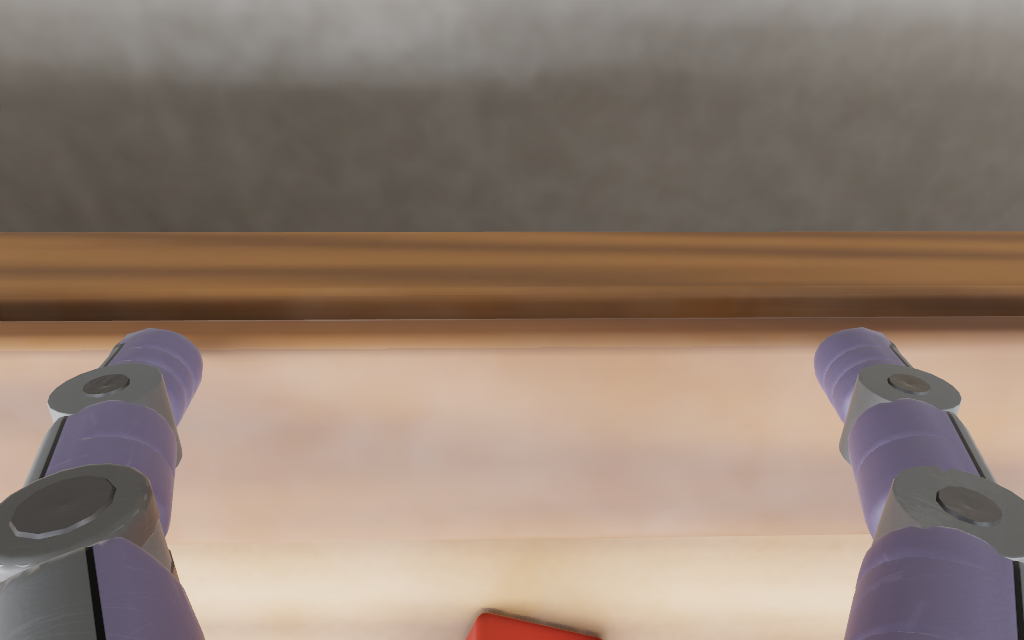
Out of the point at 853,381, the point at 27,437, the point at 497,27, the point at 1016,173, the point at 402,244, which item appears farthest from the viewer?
the point at 1016,173

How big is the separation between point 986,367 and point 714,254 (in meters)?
0.161

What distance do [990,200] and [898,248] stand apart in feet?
3.002

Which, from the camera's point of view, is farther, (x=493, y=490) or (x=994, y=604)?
(x=493, y=490)

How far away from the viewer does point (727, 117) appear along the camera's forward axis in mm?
942

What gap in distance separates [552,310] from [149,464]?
0.652 feet

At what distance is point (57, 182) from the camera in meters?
0.960

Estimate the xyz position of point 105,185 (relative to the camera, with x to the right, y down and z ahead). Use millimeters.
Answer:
(-626, -207, 964)

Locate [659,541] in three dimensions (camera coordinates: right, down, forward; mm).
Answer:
(48, 73, 206)

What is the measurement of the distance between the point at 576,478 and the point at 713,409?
41 millimetres

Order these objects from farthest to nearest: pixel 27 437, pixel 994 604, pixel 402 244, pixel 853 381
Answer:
pixel 402 244 → pixel 27 437 → pixel 853 381 → pixel 994 604

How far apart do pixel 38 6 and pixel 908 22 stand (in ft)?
3.957

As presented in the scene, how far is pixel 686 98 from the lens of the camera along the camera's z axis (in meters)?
0.928

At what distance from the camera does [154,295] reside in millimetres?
270

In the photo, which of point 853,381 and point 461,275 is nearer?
point 853,381

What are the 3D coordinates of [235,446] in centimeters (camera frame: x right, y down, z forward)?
(-7.3, 3.3, 16.4)

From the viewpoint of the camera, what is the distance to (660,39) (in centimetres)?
89.0

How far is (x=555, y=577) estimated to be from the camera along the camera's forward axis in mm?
212

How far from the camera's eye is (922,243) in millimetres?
329

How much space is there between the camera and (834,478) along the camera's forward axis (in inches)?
6.90

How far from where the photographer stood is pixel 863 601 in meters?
0.074

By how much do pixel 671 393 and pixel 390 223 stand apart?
2.932ft

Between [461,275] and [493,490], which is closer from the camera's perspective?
[493,490]
